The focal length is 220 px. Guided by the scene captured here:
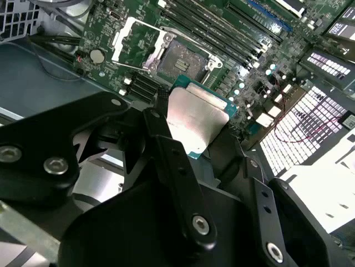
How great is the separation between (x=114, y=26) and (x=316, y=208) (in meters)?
0.562

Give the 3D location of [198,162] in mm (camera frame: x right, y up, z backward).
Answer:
(33, -44, -330)

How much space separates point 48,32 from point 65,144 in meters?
0.334

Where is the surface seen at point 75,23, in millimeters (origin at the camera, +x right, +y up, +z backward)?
(-145, 156, -313)

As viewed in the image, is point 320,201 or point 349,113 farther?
point 320,201

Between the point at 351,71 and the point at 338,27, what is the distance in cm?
10.7

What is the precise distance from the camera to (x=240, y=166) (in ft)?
0.390

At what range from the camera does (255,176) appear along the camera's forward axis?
0.355ft

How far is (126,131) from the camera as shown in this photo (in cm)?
10.3

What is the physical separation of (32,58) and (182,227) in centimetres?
34.7

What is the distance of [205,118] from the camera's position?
146mm

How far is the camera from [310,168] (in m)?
0.230

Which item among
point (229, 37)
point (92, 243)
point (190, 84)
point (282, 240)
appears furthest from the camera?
point (229, 37)

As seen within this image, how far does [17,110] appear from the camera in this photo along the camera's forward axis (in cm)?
22.2

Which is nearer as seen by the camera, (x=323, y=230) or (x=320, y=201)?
(x=323, y=230)

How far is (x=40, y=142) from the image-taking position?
6.6 cm

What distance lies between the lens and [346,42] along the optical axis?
0.813 ft

